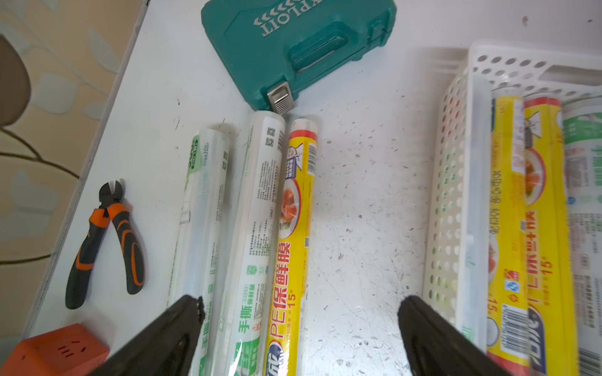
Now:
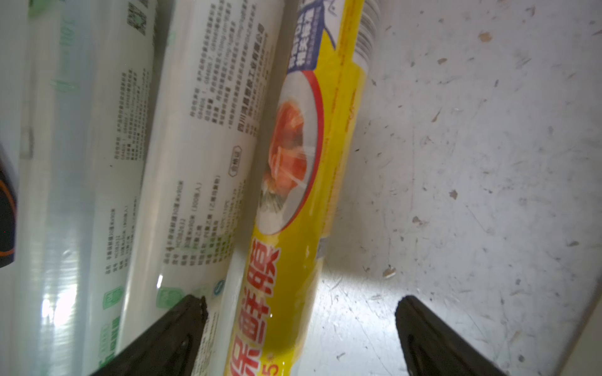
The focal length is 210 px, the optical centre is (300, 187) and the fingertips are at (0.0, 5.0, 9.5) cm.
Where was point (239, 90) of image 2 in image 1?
[271, 187]
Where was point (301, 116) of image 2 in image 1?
[292, 193]
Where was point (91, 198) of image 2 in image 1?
[207, 237]
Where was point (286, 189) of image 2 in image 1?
[290, 219]
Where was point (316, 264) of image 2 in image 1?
[306, 249]
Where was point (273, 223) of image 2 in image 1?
[286, 233]
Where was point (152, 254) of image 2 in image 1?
[245, 252]
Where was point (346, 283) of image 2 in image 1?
[322, 267]
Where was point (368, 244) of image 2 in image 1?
[329, 245]
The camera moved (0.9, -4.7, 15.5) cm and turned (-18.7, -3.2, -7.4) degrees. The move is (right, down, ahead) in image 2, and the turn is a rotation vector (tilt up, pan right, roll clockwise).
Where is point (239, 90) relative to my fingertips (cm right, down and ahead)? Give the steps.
In image 1: (271, 187)
Lens distortion: small
Without the rotation = (271, 187) rotated by (18.7, 3.2, 7.4) degrees = (286, 113)
Disparity in x = 286 - 239 = 47 px
Pixels from centre = 286 - 300 = -14 px
Depth = (focal length × move right - pixels from centre × move ahead) / disparity = (210 × 0.9 - (-14) × 15.5) / 47 = (189 - (-217)) / 47 = 406 / 47 = 8.6 cm
Right of the camera ≈ -2.5 cm
Down from the camera ≈ -3.7 cm
From the fingertips = (right, down, depth) - fingertips = (-2.5, -3.7, 8.6) - (0.0, 5.0, 9.5) = (-2.5, -8.7, -0.9) cm
Between the fingers? no
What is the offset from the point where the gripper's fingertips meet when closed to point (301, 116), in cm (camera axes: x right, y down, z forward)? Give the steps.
In image 1: (292, 193)
Lens distortion: small
Without the rotation = (292, 193) rotated by (18.7, 3.2, 7.4) degrees = (308, 122)
Disparity in x = 308 - 301 = 7 px, too small to triangulate
Depth by eye ≈ 8.9 cm
Right of the camera ≈ 0.1 cm
Down from the camera ≈ -2.8 cm
From the fingertips = (right, down, depth) - fingertips = (0.1, -2.8, 8.9) - (0.0, 5.0, 9.5) = (0.1, -7.8, -0.6) cm
Between the fingers? no
